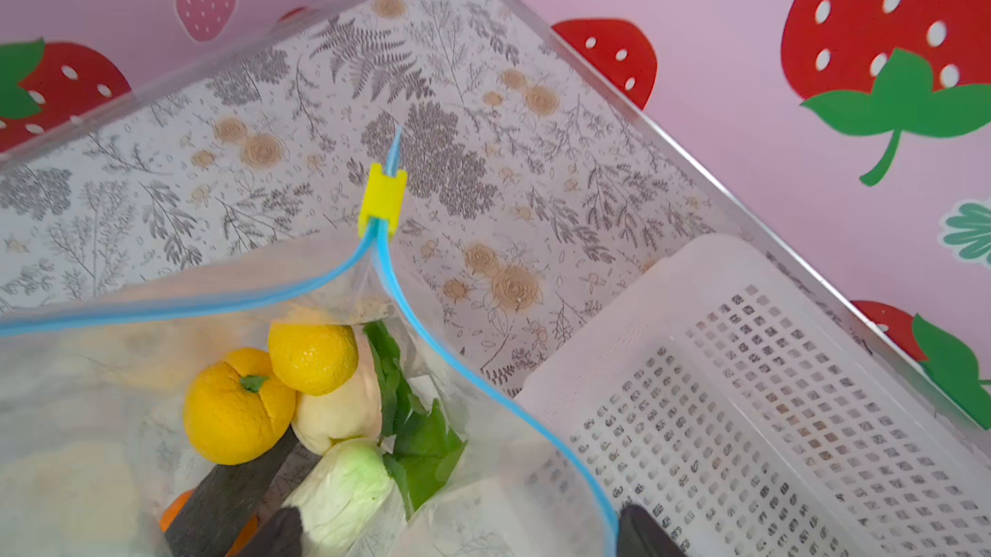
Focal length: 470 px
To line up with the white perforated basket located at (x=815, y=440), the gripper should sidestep right.
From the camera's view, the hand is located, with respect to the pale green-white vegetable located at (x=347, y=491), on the right.
